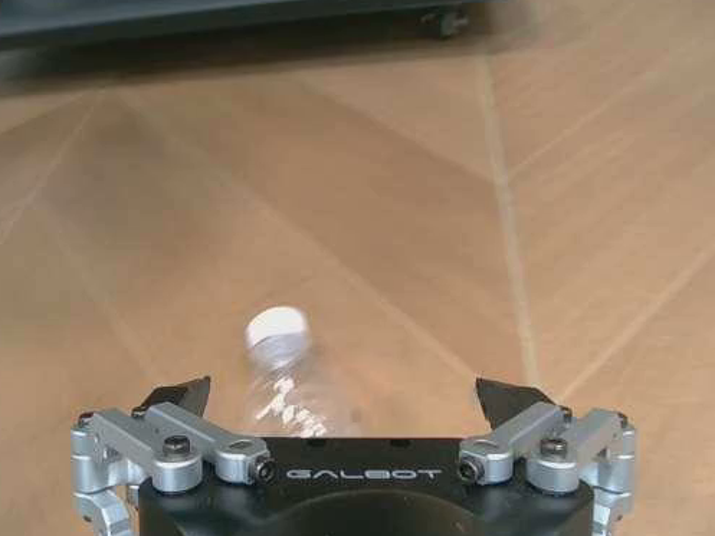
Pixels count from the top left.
The distance between the lens and point (215, 256) is 409 millimeters.
The distance between the lens and point (366, 167) is 464 millimeters.
The distance between the lens and point (169, 71) is 617 millimeters.
The distance between the lens and point (695, 338) is 330 millimeters.
The distance between the lens and point (489, 59) is 563 millimeters.
The distance between the lens and point (330, 119) is 516 millimeters.
The direct distance between point (215, 256) and point (695, 338) works out to 309 millimeters.
